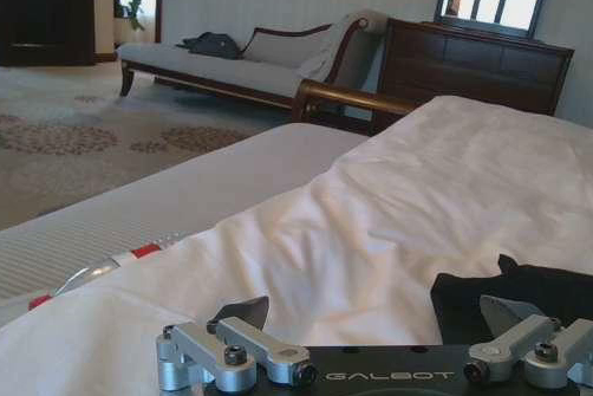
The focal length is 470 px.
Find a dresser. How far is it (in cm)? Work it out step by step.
Pixel: (431, 59)
Edge pixels: (384, 57), (561, 85)
Size in pixels = sqrt((561 - 384)^2 + (85 - 57)^2) = 179 px
Actual size ≈ 107.3 cm
Depth = focal length * actual size / size in pixels = 470 * 107.3 / 179 = 281.7 cm
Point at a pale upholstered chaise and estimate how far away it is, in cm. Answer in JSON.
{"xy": [333, 53], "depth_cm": 281.5}
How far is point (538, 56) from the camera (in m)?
2.70
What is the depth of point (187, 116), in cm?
308.8
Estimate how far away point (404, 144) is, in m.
0.91
